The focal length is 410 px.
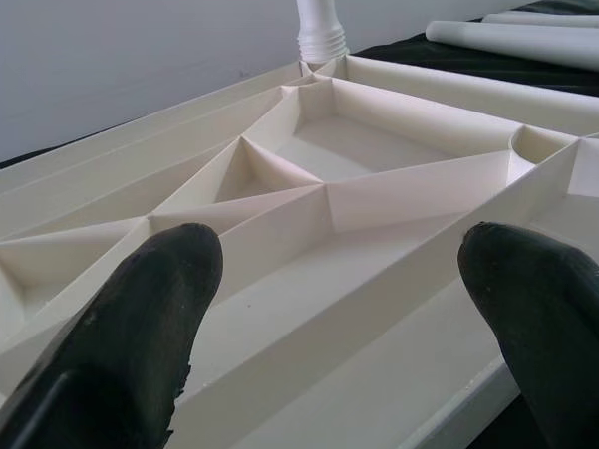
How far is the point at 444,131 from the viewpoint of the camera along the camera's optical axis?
0.290 meters

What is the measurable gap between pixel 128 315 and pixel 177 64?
0.483 m

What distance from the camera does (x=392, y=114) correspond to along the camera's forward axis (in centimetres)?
33.3

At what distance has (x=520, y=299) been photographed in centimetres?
7.7

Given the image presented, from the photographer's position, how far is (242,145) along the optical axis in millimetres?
299

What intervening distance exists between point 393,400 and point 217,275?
0.310ft

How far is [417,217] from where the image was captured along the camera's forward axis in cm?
23.9

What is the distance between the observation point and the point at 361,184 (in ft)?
0.728

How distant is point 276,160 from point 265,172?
0.026 metres

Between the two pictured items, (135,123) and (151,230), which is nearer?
(151,230)

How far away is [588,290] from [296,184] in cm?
20.3

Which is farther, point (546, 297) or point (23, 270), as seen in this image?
point (23, 270)

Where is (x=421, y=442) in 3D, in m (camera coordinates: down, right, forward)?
(0.058, 0.032, 0.107)

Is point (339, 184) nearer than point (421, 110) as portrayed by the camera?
Yes

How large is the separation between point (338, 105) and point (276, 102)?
0.194ft

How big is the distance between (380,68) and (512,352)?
34.6 cm

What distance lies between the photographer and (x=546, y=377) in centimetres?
7.2

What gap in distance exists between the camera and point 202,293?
91mm

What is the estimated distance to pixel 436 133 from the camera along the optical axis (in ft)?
0.974

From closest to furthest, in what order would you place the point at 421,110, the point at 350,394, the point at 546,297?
the point at 546,297 < the point at 350,394 < the point at 421,110

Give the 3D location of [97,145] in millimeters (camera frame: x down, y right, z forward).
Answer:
(-61, -156, 313)

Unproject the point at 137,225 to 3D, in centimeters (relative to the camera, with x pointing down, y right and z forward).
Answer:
(0.0, -8.9, 22.3)

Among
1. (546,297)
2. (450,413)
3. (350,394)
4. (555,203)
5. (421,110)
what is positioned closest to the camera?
(546,297)
